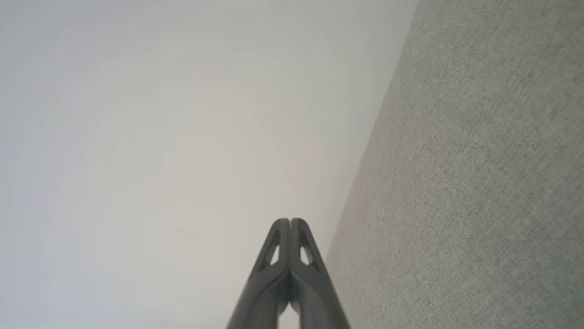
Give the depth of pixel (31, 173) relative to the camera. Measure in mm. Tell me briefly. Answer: Approximately 616 mm.
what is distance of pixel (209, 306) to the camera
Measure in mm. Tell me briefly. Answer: Its depth is about 934 mm.
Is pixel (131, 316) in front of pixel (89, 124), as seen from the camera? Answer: Nope
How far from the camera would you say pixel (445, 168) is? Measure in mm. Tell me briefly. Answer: The camera is 199 mm from pixel (445, 168).
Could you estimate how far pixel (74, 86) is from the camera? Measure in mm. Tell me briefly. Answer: That's 526 mm.
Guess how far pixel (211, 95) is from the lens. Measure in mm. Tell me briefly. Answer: 558 mm from the camera.
